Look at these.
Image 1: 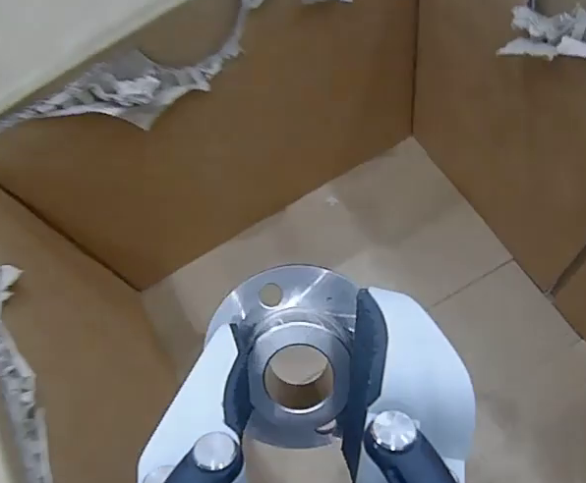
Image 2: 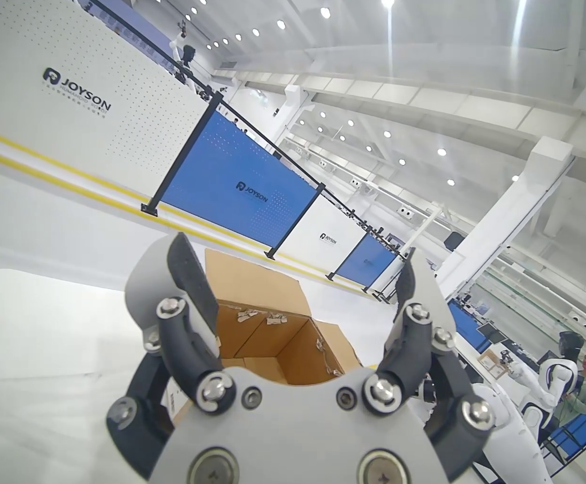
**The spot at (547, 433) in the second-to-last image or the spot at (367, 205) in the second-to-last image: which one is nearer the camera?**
The spot at (547, 433) in the second-to-last image

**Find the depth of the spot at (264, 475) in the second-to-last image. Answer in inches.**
Approximately 10.5 inches

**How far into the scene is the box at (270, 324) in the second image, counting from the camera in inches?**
Approximately 21.2 inches

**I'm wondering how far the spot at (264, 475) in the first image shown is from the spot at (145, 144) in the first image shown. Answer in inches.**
Approximately 7.7 inches

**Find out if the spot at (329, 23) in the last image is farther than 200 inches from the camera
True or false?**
True

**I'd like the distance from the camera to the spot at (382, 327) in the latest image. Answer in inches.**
Approximately 149.6 inches

